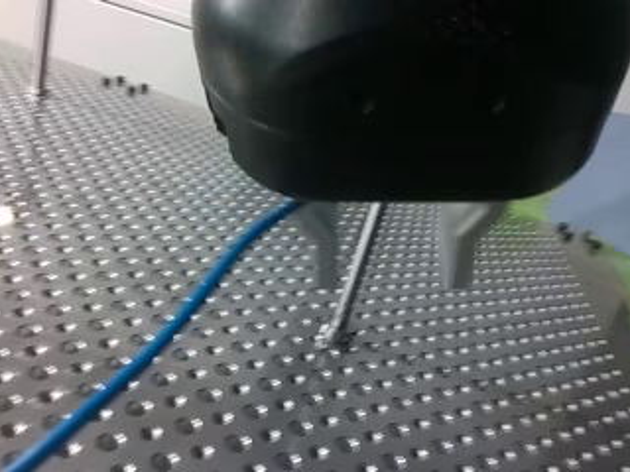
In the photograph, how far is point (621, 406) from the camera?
329 millimetres

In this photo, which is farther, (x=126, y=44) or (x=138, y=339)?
(x=126, y=44)

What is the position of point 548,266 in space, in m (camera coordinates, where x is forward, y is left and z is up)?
(0.531, -0.211, -0.028)

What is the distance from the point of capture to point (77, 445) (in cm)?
20.8

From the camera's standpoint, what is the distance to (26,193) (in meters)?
0.376

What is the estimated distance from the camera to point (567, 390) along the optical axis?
0.330 meters

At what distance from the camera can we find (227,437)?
0.747ft

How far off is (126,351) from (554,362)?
0.247 meters

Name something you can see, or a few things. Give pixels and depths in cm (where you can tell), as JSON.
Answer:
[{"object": "blue cable", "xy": [168, 333]}, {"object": "perforated table", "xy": [69, 197], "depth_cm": 38.7}, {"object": "thin post", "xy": [359, 274], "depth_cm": 30.1}]

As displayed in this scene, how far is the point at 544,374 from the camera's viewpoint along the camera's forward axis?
339 mm

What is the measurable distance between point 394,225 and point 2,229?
299 millimetres

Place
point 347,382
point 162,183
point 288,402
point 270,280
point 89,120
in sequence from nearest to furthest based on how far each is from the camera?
point 288,402, point 347,382, point 270,280, point 162,183, point 89,120

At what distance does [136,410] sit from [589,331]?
1.060 ft

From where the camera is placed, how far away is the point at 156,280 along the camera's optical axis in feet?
1.054

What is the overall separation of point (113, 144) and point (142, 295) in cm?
23.8

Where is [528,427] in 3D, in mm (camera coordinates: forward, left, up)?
(285, -104, -94)

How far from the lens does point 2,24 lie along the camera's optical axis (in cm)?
121.5
